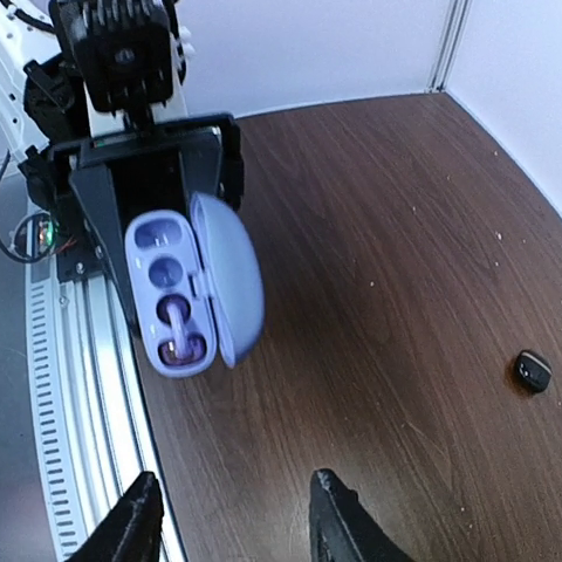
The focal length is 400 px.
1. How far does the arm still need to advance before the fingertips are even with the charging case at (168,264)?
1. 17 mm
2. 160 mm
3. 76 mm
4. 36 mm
3.
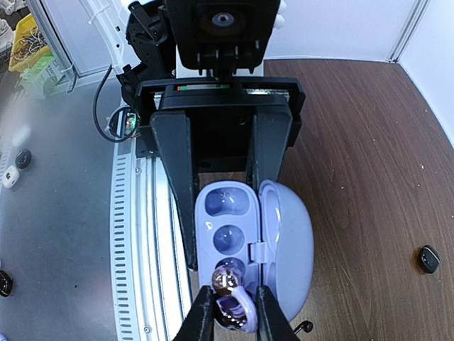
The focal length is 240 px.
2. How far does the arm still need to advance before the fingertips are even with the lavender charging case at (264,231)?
16 mm
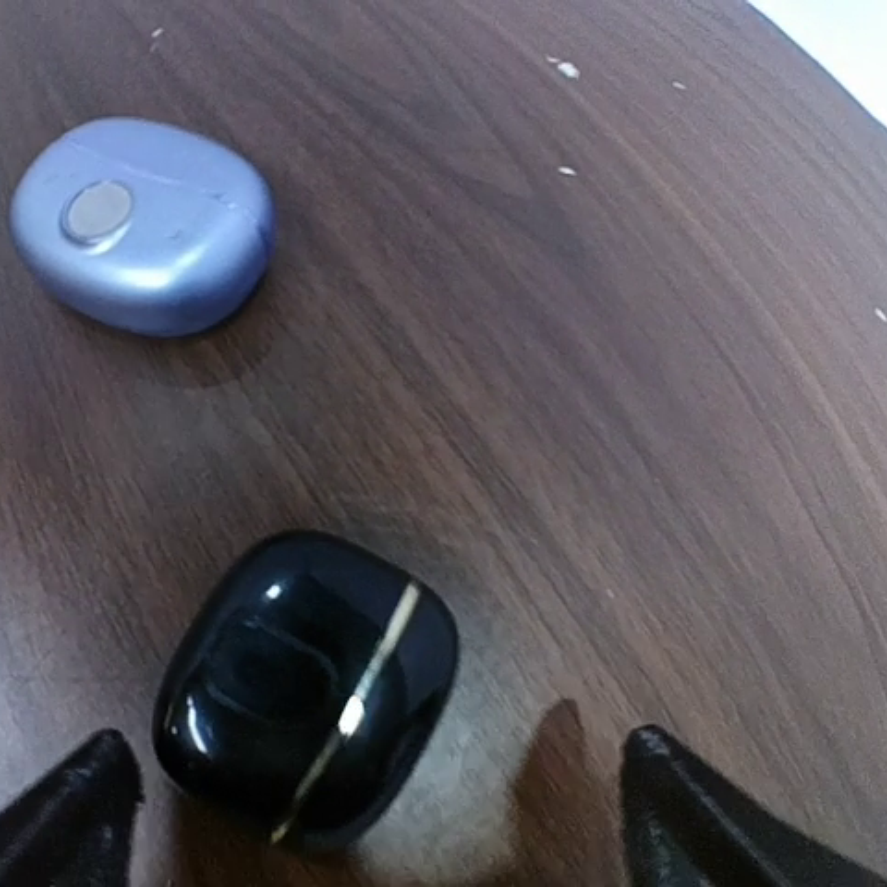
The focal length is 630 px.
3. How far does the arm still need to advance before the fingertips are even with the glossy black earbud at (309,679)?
7 mm
